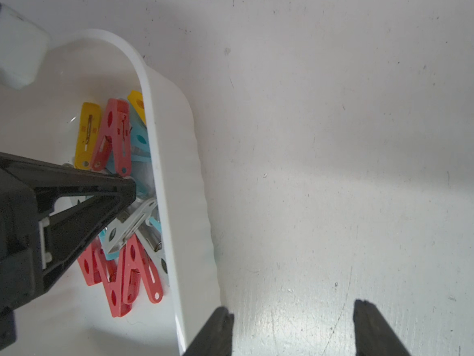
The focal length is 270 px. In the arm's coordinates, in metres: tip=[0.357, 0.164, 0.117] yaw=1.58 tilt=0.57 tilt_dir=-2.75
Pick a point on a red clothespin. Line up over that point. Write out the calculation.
Red clothespin: pixel (114, 125)
Going straight down, the gripper lands at: (303, 240)
Gap right in the image ≈ -0.144 m
Gap up in the image ≈ 0.078 m
Image right, in the arm's axes = (cos(yaw), sin(yaw)) = (cos(1.58), sin(1.58)) = (-0.009, 1.000)
Image up, in the arm's axes = (-sin(yaw), cos(yaw)) = (-1.000, -0.009)
Move = gap right × image right + gap up × image up = -0.144 × (-0.009, 1.000) + 0.078 × (-1.000, -0.009) = (-0.077, -0.145) m
Goal = tip + move = (0.357, 0.164) + (-0.077, -0.145) = (0.280, 0.019) m
Length of the move = √((-0.077)² + (-0.145)²) = 0.164 m
Lined up already (within 0.02 m)? 0.164 ≥ 0.02, so no
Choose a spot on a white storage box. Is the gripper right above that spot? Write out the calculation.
White storage box: pixel (76, 348)
Going straight down, the gripper lands at: (303, 240)
Gap right in the image ≈ -0.184 m
Gap up in the image ≈ -0.089 m
Image right, in the arm's axes = (cos(yaw), sin(yaw)) = (cos(1.58), sin(1.58)) = (-0.009, 1.000)
Image up, in the arm's axes = (-sin(yaw), cos(yaw)) = (-1.000, -0.009)
Move = gap right × image right + gap up × image up = -0.184 × (-0.009, 1.000) + (-0.089) × (-1.000, -0.009) = (0.091, -0.183) m
Goal = tip + move = (0.357, 0.164) + (0.091, -0.183) = (0.448, -0.019) m
Length of the move = √(0.091² + (-0.183)²) = 0.204 m
Lined up (within 0.02 m)? 0.204 ≥ 0.02, so no
